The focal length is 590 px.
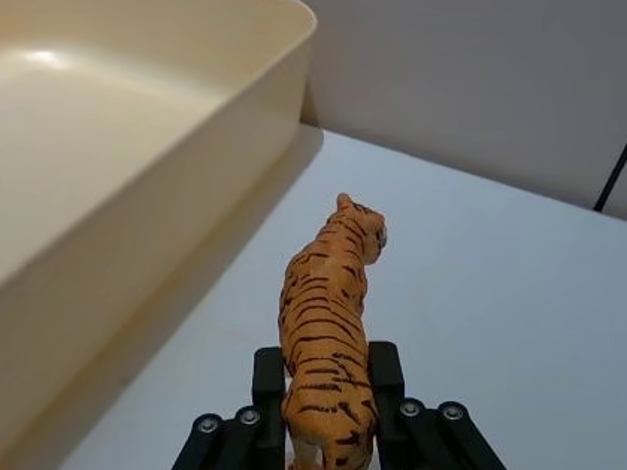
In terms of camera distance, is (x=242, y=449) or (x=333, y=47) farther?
(x=333, y=47)

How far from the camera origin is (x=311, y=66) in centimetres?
38.1

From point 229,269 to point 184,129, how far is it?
0.131 m

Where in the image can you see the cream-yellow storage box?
(209, 108)

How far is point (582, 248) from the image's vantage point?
0.333 m

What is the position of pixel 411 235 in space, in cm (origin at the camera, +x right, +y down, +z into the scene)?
(5.4, 0.0, 32.5)

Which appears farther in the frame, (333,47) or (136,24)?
(136,24)

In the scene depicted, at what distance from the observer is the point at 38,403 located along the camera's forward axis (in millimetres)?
210

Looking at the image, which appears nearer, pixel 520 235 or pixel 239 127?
pixel 239 127

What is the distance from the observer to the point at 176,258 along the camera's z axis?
26.7 centimetres

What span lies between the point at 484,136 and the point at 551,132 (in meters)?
0.039

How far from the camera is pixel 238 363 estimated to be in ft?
0.811

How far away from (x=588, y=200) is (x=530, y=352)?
0.137 metres

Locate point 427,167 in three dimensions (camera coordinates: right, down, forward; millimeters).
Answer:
(72, -43, 373)

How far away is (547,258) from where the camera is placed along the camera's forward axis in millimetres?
324

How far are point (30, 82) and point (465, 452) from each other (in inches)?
15.06

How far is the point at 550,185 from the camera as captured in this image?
36.7cm

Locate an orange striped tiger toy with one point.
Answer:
(327, 331)

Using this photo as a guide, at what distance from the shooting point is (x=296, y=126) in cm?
36.0
